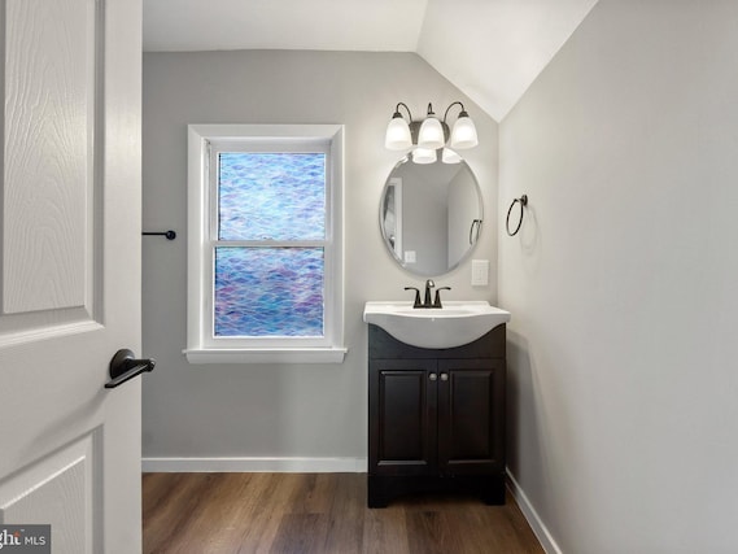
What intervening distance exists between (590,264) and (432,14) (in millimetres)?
1368

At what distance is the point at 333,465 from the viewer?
86.1 inches

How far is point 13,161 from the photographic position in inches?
21.8

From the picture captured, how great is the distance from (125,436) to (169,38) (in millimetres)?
2100

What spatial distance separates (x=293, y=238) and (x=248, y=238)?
0.84 ft

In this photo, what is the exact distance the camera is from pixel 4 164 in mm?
543

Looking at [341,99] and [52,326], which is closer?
[52,326]

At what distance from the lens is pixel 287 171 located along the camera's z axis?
229 centimetres

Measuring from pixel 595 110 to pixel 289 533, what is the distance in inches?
75.3

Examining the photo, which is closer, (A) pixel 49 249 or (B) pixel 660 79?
(A) pixel 49 249

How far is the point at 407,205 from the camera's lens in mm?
2184

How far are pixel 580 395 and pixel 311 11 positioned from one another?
1982 millimetres

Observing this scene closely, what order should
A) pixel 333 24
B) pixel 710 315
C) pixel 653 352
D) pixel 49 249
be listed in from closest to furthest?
pixel 49 249
pixel 710 315
pixel 653 352
pixel 333 24

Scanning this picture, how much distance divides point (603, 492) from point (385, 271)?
1.37 metres

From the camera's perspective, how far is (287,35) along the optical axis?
2067 mm

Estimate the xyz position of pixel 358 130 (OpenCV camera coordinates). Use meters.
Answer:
(-0.06, -0.80, 2.19)

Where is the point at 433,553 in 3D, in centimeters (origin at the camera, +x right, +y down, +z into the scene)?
(25, 105, 152)

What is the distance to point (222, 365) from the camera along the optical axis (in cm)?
221

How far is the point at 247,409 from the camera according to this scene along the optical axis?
2.21 m

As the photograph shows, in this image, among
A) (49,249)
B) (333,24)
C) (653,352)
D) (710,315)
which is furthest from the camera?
(333,24)

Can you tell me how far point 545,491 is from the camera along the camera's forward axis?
155 centimetres

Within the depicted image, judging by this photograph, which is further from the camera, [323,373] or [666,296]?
[323,373]

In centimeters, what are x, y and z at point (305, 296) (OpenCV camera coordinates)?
(-36, 11, 228)
